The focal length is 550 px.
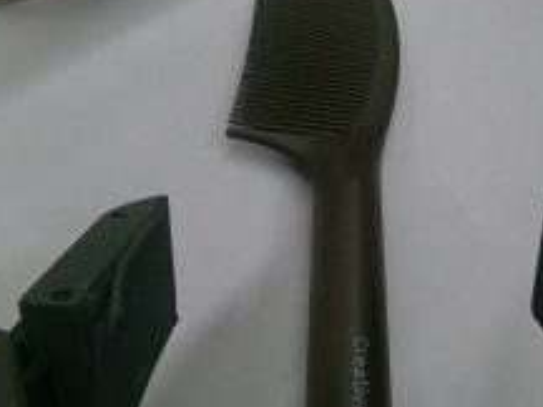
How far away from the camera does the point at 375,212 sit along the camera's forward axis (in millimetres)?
147

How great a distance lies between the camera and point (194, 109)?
0.172 m

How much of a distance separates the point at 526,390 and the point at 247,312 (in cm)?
7.7

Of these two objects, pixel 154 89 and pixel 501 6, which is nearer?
pixel 154 89

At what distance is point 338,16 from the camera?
19.9cm

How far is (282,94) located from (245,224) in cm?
4.7

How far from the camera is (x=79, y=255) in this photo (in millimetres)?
79

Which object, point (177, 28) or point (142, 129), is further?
point (177, 28)

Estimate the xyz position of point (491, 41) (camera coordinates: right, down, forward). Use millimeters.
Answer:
(88, -65, 217)

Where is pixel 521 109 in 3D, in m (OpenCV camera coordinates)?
(0.092, -0.035, 0.198)

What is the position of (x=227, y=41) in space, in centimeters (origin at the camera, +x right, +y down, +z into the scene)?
(-1.5, -5.5, 19.0)

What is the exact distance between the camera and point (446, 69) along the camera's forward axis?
20.2 cm

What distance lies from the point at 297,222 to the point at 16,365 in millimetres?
100

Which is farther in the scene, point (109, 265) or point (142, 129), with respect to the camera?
point (142, 129)

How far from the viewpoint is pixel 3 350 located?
66 mm

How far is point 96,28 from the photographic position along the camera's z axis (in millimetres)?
183

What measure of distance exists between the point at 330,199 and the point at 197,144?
45 millimetres

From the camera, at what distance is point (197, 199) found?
15.4 cm

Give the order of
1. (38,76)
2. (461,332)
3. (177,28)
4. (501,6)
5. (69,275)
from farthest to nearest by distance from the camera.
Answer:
1. (501,6)
2. (177,28)
3. (38,76)
4. (461,332)
5. (69,275)

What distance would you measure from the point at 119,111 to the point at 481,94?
12.7 cm

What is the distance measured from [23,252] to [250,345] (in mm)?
61

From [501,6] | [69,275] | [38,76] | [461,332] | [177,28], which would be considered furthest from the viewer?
[501,6]

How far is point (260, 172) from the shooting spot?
163mm
